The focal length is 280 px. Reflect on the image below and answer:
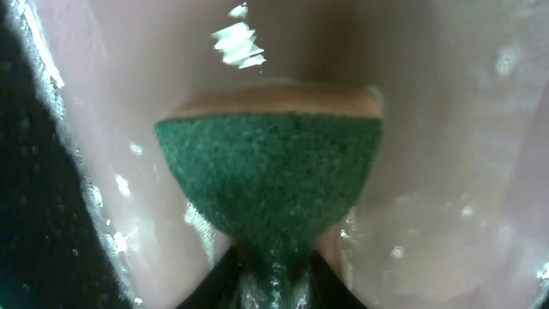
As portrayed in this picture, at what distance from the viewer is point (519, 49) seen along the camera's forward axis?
0.238ft

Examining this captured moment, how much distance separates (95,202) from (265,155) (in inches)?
3.05

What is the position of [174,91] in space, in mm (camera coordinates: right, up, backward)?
(-30, 19, -84)

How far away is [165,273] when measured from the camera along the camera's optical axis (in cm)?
12.1

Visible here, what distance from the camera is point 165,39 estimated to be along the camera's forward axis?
0.078m

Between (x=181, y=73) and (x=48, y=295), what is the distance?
87 mm

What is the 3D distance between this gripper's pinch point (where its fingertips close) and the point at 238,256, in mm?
18

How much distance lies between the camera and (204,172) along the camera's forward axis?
75 mm

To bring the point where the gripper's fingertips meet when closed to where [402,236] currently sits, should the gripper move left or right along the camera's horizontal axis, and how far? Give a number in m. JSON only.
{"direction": "right", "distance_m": 0.048}

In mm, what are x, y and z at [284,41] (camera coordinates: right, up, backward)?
(3, 30, -76)

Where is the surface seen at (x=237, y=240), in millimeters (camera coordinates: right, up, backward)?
(-10, -25, -78)

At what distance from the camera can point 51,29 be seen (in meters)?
0.080

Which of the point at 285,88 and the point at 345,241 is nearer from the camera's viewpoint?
the point at 285,88

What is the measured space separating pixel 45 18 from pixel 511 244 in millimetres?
169

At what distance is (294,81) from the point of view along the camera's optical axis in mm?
81

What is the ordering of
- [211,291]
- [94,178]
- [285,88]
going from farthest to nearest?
[94,178], [285,88], [211,291]

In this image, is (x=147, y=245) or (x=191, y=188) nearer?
(x=191, y=188)

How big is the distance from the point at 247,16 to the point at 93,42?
0.047 metres

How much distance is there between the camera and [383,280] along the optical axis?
11.1 cm

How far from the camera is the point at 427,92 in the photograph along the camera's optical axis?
7.9 cm

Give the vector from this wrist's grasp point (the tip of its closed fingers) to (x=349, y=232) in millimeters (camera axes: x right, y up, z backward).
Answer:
(29, 6, -7)

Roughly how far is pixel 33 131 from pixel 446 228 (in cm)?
14.1

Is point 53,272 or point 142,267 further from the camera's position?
point 142,267

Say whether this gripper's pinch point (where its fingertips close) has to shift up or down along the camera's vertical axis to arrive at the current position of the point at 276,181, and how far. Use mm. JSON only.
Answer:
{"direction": "up", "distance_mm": 28}

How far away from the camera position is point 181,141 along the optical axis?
7.6 centimetres

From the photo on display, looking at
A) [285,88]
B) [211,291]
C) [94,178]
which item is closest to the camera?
[211,291]

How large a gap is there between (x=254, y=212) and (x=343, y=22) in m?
0.055
